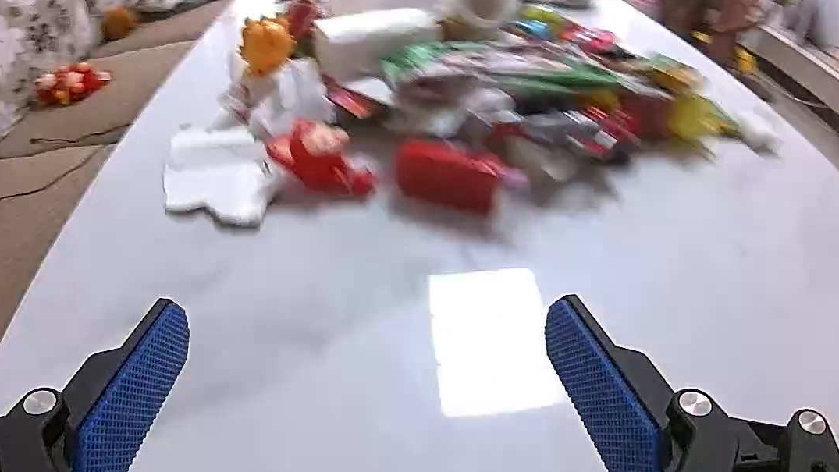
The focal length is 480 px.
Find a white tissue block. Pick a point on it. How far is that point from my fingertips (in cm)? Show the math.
Where the fingertips would meet: pixel (367, 303), depth ≈ 13.1 cm
White tissue block: pixel (350, 44), depth ≈ 42.0 cm
Ahead = object depth − fingertip depth = 42.0 − 13.1 = 28.9 cm
Right of the fingertips ≈ -1.6 cm
Down from the fingertips ≈ -15.4 cm
Total distance = √(ahead² + right² + down²) = √(28.9² + (-1.6)² + (-15.4)²) = 32.8 cm
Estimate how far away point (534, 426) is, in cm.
20.7
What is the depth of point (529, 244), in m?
0.31
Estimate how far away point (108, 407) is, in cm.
7.0
